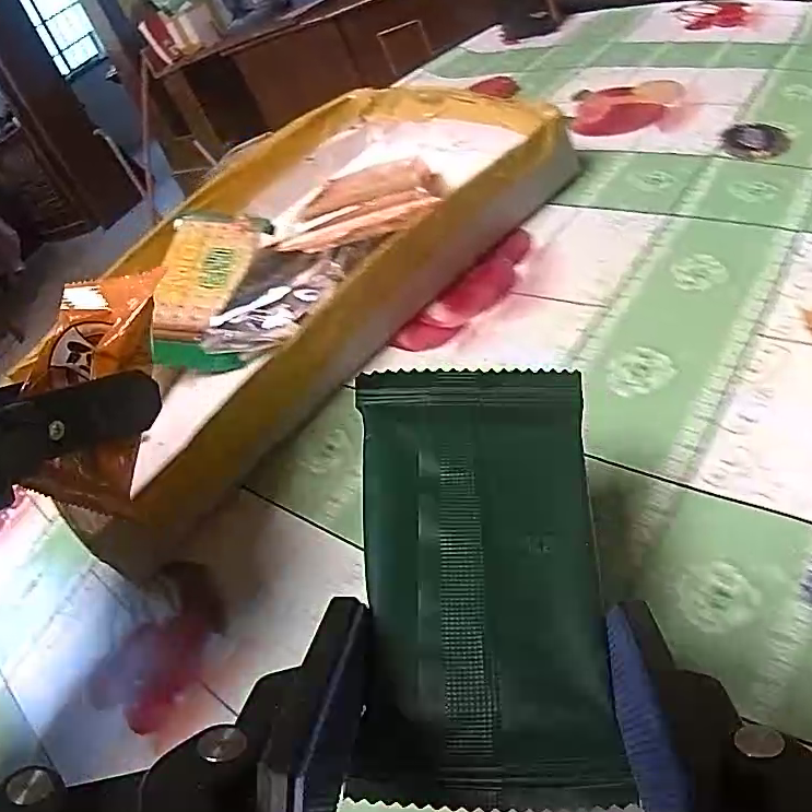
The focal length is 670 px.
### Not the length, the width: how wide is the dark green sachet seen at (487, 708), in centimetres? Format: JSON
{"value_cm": 4.2}

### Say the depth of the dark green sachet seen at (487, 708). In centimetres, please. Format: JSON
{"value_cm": 11.1}

